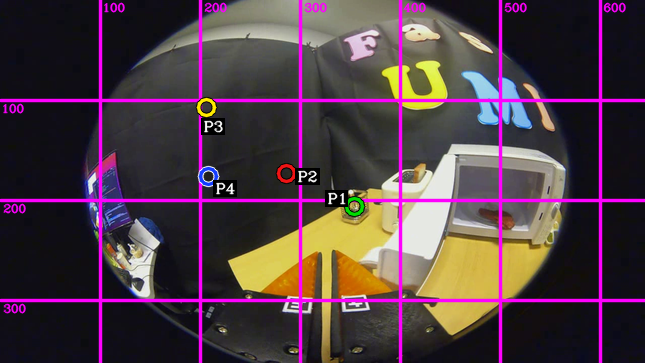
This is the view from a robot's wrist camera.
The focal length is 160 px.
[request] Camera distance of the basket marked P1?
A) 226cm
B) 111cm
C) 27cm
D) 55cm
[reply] D
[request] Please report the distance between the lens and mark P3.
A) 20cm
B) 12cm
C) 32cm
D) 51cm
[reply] D
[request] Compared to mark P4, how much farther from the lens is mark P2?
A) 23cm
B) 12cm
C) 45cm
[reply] A
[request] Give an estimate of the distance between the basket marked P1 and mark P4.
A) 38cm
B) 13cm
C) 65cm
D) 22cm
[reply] C
